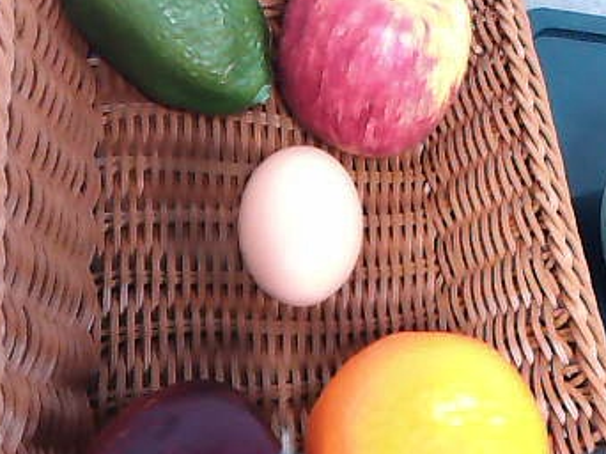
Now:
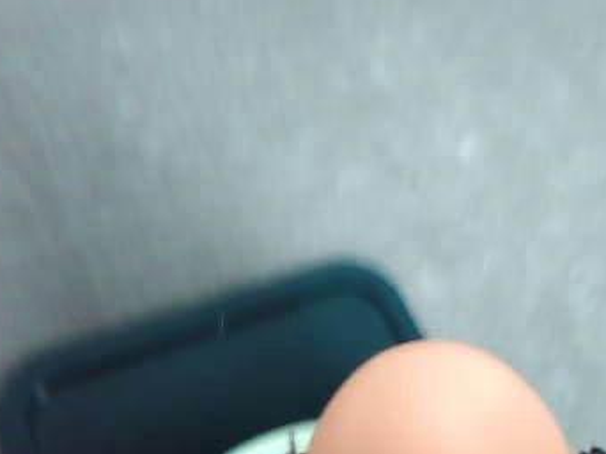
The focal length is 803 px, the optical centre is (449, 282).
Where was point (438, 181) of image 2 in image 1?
out of view
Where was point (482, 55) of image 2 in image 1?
out of view
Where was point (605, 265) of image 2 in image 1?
out of view
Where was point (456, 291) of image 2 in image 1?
out of view
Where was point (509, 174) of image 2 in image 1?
out of view
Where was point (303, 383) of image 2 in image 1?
out of view
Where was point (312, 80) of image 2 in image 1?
out of view
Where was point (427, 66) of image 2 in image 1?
out of view
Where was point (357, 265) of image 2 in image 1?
out of view
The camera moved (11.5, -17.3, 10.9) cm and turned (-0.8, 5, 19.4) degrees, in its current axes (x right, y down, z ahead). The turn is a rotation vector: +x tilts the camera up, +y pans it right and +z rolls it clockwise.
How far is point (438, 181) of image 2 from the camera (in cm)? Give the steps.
Match in image 1: out of view, so can't triangulate
Depth by eye ≈ 40.7 cm
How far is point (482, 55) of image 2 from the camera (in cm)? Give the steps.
Match in image 1: out of view, so can't triangulate
Depth by eye ≈ 45.9 cm
